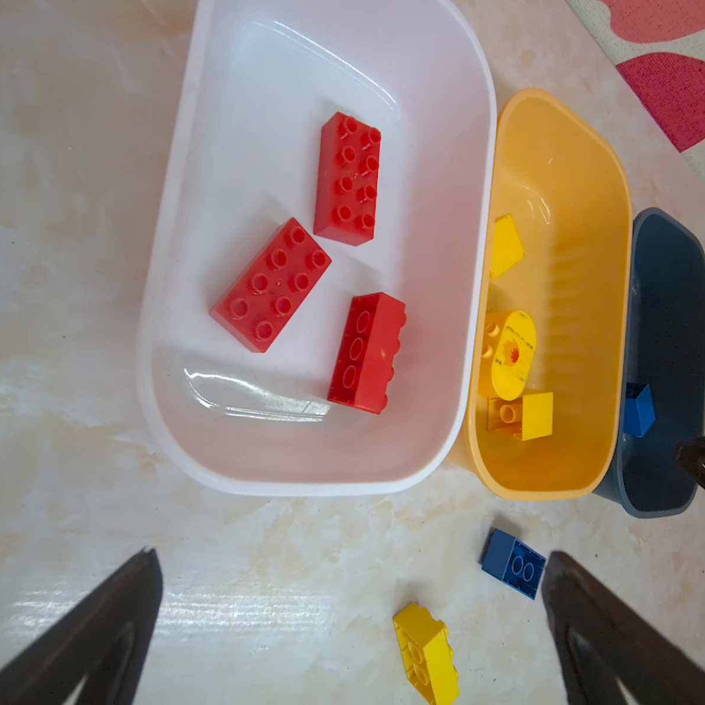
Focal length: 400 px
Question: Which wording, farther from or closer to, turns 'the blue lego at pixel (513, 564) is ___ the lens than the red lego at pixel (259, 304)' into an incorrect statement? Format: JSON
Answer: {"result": "closer to"}

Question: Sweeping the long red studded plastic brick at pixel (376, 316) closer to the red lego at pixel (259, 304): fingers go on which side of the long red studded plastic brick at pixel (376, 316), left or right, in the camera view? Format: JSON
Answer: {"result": "right"}

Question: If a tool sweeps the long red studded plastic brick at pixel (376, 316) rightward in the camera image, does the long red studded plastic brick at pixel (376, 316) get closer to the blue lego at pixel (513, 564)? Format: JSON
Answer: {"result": "yes"}

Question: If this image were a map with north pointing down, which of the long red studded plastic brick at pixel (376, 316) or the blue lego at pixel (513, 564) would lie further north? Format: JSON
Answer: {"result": "the blue lego"}

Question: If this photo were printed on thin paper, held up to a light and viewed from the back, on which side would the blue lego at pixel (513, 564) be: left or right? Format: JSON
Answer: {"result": "left"}

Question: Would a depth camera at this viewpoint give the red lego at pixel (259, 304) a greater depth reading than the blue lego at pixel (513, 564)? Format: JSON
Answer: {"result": "no"}

